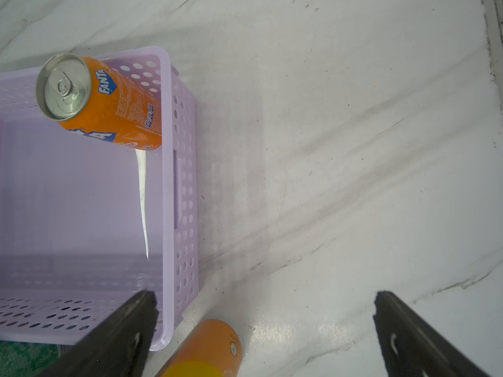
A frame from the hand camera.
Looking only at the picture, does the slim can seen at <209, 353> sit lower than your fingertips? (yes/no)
Yes.

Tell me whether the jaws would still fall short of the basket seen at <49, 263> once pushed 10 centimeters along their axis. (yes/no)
Yes.

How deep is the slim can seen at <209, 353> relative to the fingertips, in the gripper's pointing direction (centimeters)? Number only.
5.2

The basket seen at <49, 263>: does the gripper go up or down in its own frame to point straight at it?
down

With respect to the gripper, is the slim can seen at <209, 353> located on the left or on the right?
left

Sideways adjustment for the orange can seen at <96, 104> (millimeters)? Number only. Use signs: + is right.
-146

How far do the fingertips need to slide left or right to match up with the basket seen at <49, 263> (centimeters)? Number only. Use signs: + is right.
-29.8

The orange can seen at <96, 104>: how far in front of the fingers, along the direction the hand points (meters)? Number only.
0.135

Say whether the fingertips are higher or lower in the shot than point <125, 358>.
Higher.

